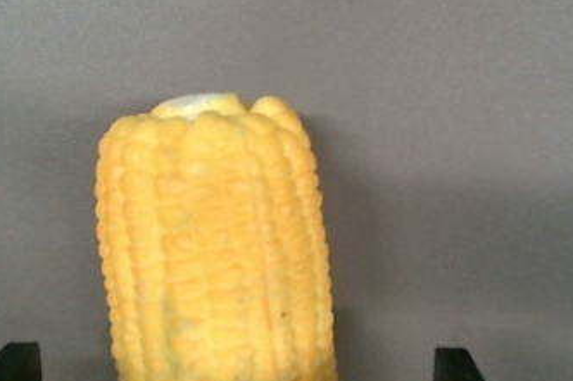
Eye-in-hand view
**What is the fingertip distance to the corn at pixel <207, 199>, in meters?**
roughly 0.053 m

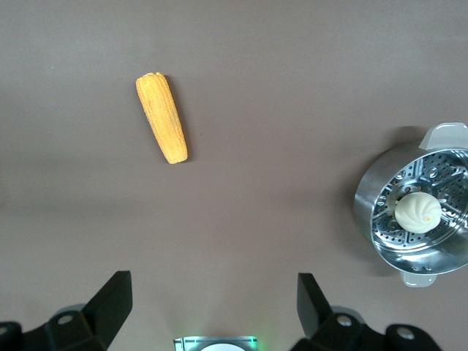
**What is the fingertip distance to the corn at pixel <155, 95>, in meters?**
roughly 0.366 m

